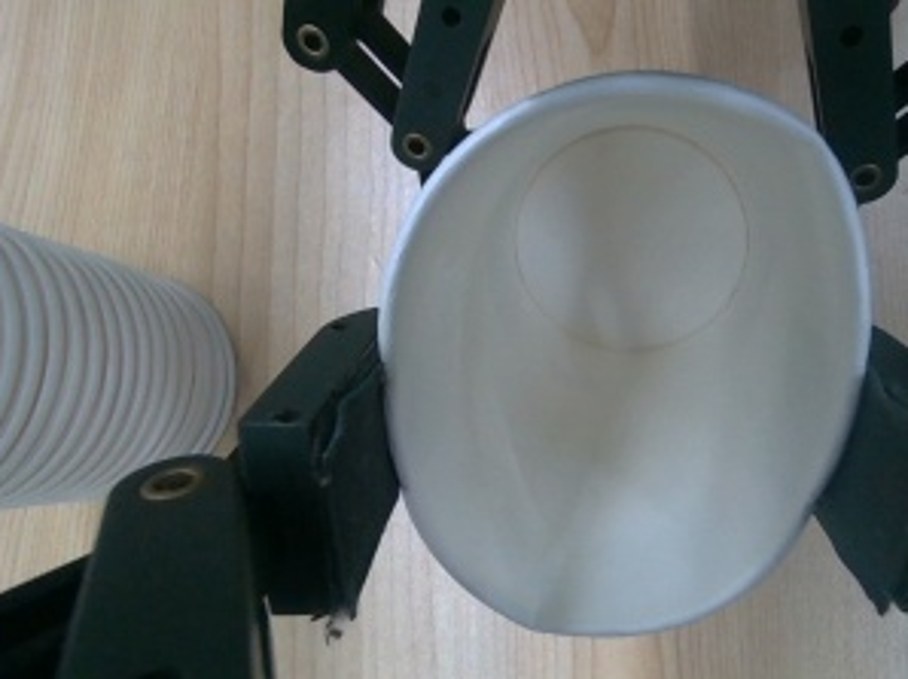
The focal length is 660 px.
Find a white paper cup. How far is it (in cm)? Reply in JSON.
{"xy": [623, 312], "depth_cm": 12.5}
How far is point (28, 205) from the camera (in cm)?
23.4
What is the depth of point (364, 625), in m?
0.198
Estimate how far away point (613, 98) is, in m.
0.079
